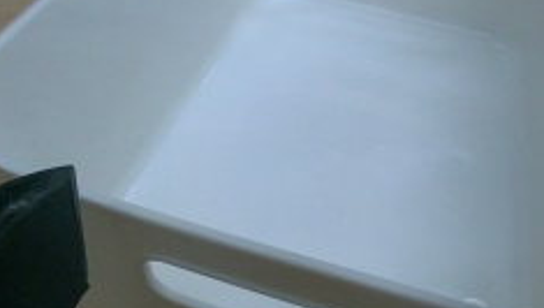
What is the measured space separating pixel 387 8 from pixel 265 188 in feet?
0.548

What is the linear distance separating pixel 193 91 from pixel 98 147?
0.079 metres

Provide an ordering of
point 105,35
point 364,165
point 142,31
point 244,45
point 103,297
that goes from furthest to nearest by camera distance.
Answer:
point 244,45
point 364,165
point 142,31
point 105,35
point 103,297

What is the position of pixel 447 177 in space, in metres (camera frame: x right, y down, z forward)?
(0.081, 0.011, 0.228)

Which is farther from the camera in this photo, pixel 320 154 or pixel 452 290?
pixel 320 154

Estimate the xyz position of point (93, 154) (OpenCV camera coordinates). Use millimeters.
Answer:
(-69, 0, 197)

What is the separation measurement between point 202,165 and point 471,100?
14.4 centimetres

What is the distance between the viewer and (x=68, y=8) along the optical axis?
16.6cm

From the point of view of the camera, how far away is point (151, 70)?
0.743 feet

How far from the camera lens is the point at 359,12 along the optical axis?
0.330 meters

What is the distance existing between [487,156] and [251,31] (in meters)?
0.156

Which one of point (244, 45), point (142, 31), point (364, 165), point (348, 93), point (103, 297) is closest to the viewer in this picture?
point (103, 297)

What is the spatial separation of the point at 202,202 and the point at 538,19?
225 mm

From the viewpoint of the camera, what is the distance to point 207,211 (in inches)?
8.73

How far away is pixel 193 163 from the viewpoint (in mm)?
240

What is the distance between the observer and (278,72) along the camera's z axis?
0.938 ft

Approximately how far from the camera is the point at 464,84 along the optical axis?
0.273 m

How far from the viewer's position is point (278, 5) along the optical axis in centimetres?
33.2

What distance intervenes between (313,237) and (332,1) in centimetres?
18.6

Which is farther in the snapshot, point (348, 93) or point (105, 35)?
point (348, 93)

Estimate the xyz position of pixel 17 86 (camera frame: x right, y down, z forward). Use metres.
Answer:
(-0.073, -0.019, 0.145)

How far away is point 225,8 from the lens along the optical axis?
287mm

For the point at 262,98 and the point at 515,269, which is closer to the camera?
the point at 515,269
